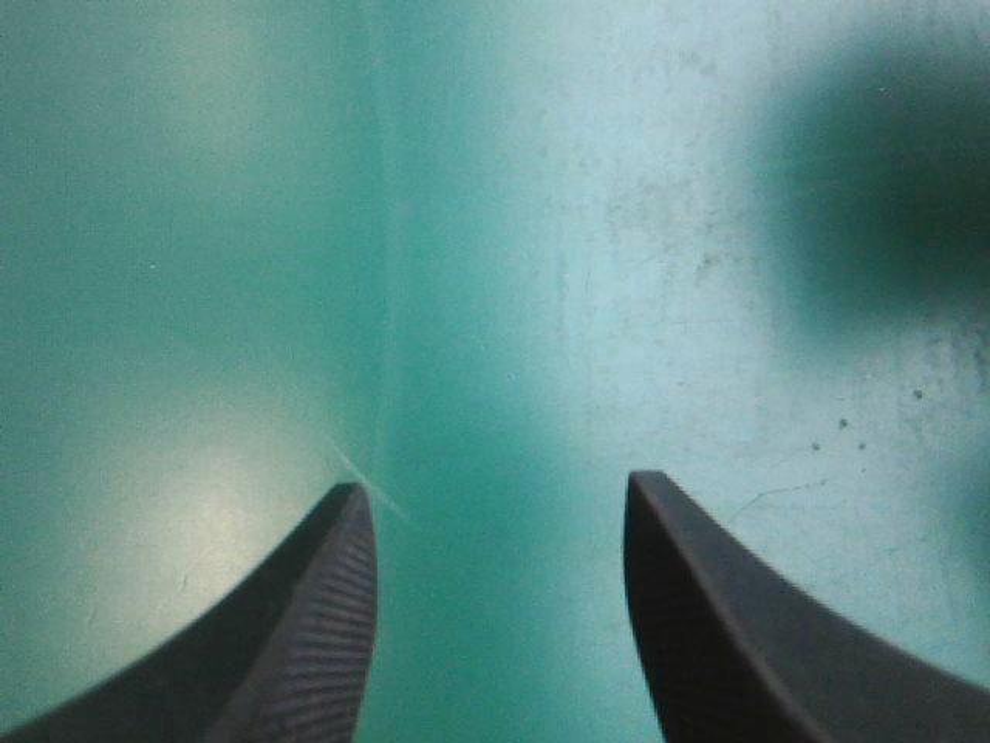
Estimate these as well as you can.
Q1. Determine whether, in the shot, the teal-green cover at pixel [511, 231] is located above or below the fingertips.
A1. In the shot, the teal-green cover at pixel [511, 231] is above the fingertips.

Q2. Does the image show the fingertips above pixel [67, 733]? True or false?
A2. True.

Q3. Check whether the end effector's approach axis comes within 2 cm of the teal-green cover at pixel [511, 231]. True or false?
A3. true

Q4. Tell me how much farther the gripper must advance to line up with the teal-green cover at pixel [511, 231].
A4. Projected onto the approach axis, the distance from the fingertips to the teal-green cover at pixel [511, 231] comes to 20.0 cm.

